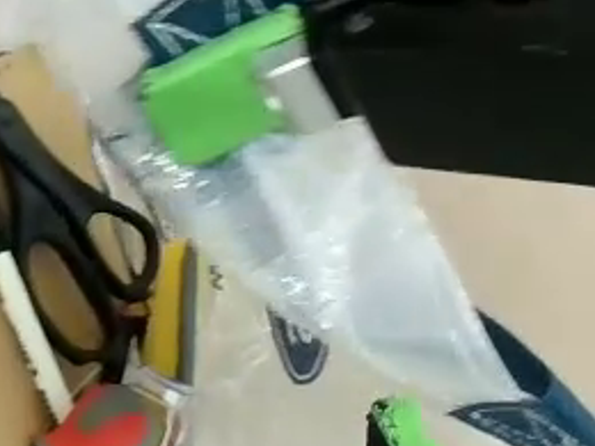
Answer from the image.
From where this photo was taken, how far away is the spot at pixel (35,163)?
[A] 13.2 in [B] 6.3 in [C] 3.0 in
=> A
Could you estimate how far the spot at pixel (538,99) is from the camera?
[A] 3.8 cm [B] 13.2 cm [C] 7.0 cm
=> B
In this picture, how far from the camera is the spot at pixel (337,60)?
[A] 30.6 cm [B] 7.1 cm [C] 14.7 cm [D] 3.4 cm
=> C
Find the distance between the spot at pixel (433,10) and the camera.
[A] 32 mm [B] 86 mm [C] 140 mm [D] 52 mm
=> C
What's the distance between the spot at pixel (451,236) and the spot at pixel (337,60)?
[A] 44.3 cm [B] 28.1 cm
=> A
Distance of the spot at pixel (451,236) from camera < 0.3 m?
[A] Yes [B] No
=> B
